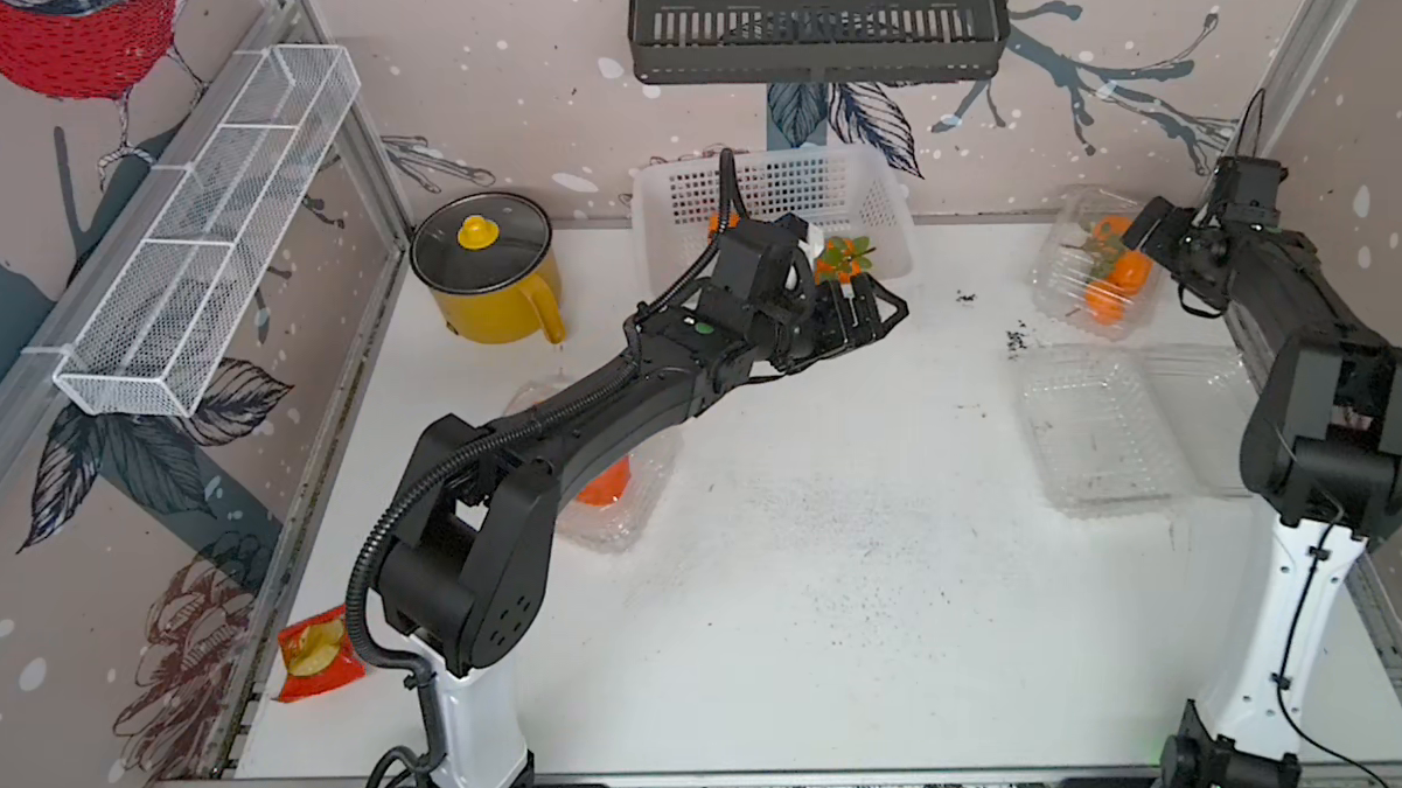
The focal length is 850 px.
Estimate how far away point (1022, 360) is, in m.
1.09
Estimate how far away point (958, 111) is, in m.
1.15
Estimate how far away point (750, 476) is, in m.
0.97
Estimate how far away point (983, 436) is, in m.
1.01
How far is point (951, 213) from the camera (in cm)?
126.5
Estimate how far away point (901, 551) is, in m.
0.92
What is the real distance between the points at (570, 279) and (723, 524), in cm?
42.2
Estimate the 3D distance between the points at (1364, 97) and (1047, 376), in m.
0.48
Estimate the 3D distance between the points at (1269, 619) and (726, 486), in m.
0.54
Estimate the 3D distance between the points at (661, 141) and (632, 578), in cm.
58.3
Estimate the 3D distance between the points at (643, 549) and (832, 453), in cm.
23.9
